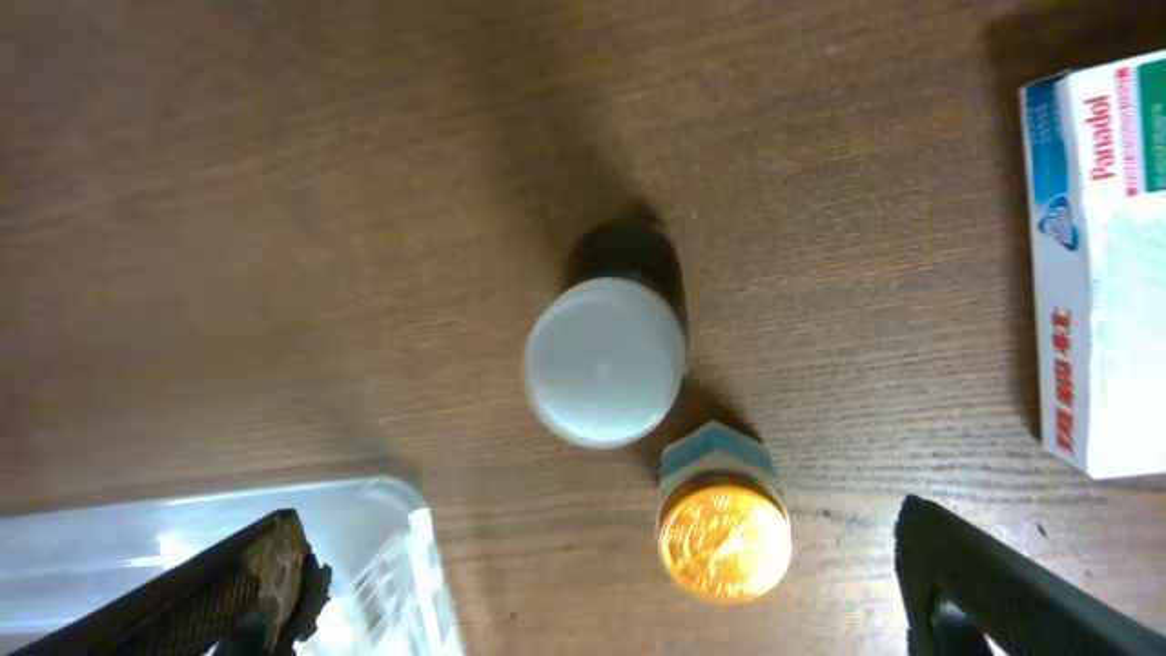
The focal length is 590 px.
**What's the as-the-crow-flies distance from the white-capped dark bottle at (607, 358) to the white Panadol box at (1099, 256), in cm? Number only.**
15.8

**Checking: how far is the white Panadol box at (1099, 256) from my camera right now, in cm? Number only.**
16.9

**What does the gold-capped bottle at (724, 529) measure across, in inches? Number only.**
1.5

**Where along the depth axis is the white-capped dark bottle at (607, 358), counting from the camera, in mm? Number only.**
111

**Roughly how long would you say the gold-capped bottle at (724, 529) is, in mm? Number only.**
58

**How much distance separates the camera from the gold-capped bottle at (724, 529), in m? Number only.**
0.178

